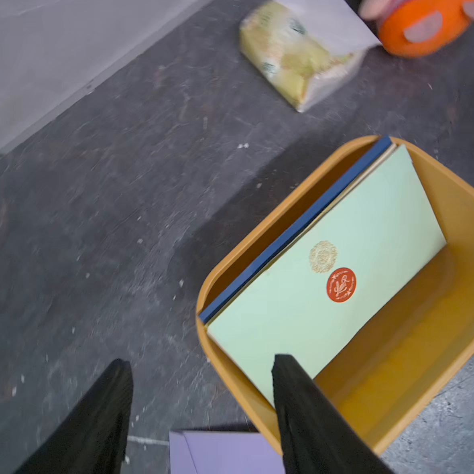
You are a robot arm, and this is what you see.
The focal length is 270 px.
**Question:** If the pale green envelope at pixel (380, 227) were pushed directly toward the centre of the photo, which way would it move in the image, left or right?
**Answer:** left

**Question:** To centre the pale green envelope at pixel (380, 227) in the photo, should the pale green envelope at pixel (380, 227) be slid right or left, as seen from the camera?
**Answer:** left

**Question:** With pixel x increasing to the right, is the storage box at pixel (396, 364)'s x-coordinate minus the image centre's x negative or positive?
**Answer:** positive

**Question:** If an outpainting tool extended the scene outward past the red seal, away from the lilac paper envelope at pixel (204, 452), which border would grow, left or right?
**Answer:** right

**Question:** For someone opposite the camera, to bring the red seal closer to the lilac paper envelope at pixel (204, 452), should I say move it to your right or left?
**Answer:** right

